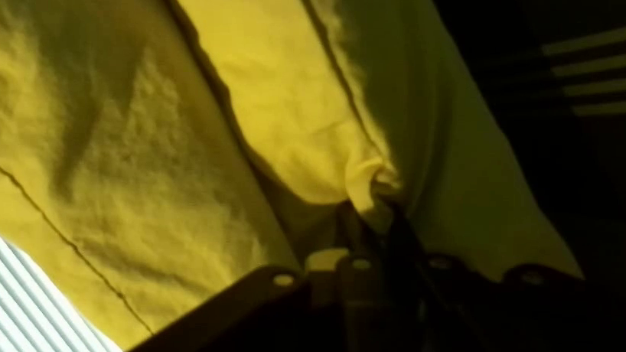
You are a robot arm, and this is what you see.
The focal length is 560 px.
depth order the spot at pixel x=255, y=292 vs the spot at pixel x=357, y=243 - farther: spot at pixel x=357, y=243
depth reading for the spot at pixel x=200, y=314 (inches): 4
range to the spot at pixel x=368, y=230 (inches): 6
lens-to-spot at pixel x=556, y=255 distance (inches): 7
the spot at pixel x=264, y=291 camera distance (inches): 5
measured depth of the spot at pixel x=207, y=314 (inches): 4
